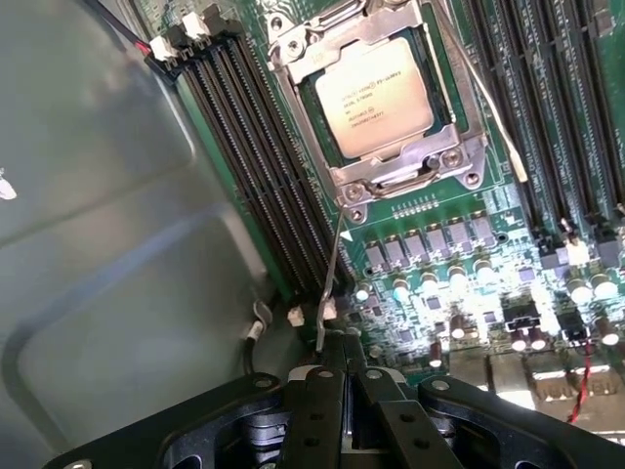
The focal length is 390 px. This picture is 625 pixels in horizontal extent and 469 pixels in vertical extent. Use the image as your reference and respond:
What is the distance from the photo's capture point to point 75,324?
0.405ft

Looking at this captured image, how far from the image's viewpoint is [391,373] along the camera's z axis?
115 millimetres

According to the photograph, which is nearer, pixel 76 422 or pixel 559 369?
pixel 76 422

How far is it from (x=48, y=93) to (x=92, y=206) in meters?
0.043

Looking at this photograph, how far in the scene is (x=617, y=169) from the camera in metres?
0.152

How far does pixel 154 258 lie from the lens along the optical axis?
160 millimetres

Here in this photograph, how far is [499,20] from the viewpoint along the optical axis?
14.4 centimetres

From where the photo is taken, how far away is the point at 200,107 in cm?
19.3

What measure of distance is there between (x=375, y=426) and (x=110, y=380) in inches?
3.66

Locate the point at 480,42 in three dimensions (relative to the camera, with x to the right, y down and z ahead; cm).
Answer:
(6.6, -7.6, 14.8)

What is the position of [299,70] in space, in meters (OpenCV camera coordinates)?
(-0.006, -0.074, 0.168)

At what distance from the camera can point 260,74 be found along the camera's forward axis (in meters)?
0.180

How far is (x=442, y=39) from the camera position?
5.98 inches

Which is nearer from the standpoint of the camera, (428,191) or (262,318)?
(428,191)

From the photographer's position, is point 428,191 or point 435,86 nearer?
point 435,86

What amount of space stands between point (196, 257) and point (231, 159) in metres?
0.054

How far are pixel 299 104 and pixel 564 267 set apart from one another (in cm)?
14.4

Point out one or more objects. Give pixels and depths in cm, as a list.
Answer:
- green board (439,229): 18.0 cm
- thin metal lever (327,291): 20.6 cm
- cpu (377,97): 16.3 cm
